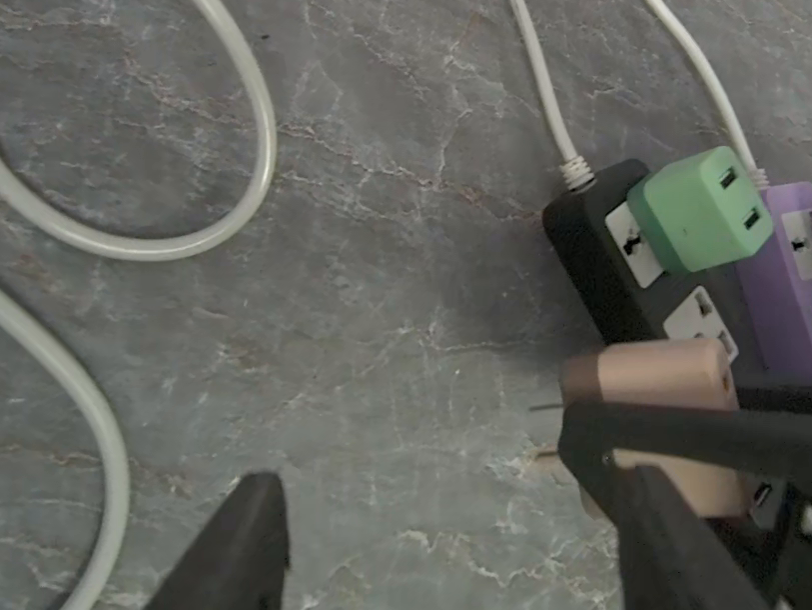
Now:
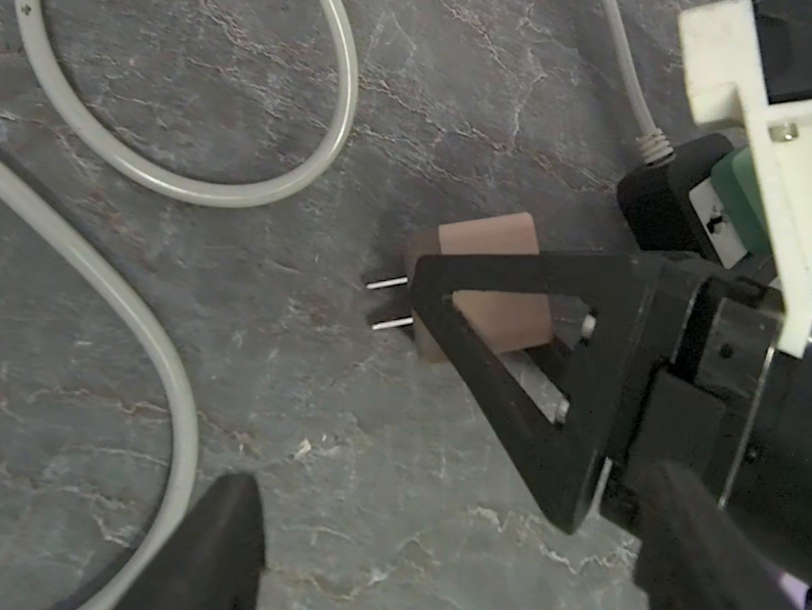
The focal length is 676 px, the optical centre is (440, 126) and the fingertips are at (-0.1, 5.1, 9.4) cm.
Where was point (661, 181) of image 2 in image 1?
[582, 206]
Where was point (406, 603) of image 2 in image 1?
out of view
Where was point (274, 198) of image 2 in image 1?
[202, 249]
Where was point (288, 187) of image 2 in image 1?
[215, 237]
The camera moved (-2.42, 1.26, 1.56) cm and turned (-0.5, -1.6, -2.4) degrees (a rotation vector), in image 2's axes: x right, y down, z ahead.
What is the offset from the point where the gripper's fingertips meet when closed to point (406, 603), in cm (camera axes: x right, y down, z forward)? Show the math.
Match in image 1: out of view, so can't triangulate
Depth ≈ 21.7 cm
Right of the camera ≈ -1.1 cm
Down from the camera ≈ 14.3 cm
From the fingertips = (right, down, depth) - fingertips = (-1.1, 14.3, 21.7) - (-0.1, 5.1, 9.4) = (-1.0, 9.2, 12.3) cm
Between the fingers? no
